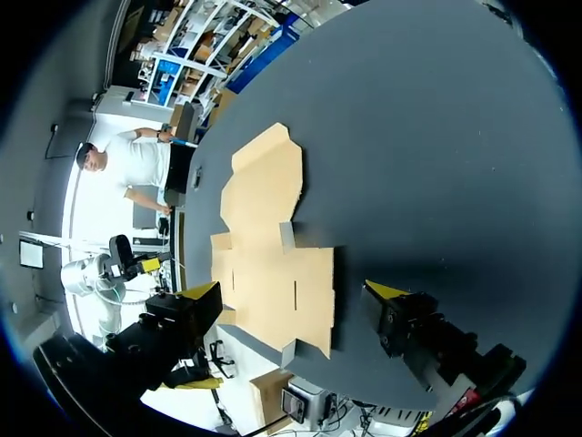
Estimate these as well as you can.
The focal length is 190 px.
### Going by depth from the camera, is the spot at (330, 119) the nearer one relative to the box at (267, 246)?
yes

